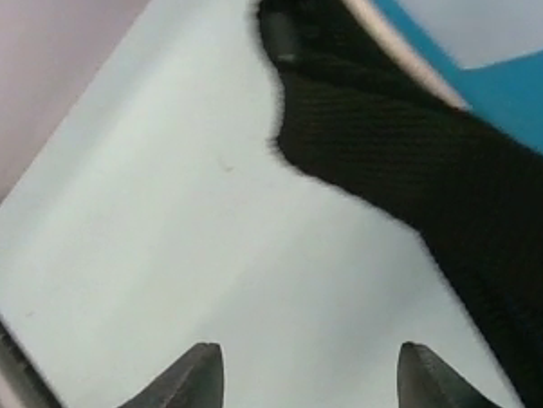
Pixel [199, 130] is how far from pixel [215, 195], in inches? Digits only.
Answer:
1.7
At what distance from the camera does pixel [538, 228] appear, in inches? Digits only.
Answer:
3.8
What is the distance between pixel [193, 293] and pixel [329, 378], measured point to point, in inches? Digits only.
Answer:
3.5
